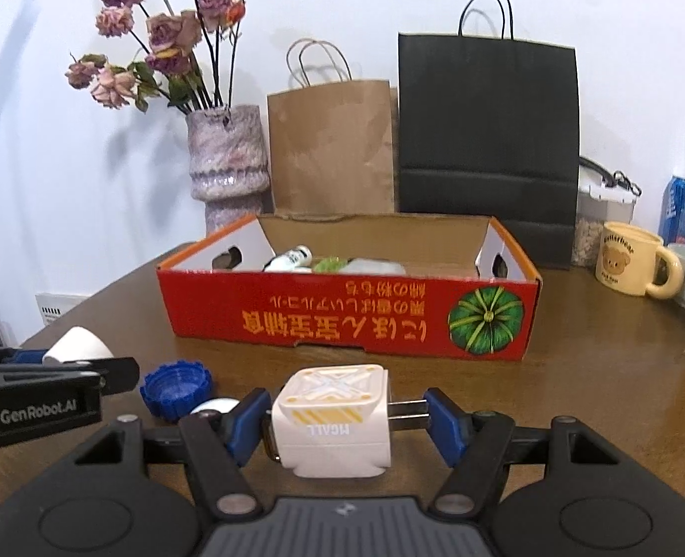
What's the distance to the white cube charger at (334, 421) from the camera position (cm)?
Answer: 11.3 cm
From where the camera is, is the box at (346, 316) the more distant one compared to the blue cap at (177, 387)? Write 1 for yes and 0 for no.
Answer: 1
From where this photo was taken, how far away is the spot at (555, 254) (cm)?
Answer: 46.7 cm
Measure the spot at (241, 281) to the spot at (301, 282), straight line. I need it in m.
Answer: 0.052 m
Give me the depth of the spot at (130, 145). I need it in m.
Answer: 0.688 m
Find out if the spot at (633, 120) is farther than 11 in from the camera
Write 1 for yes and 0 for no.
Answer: 1
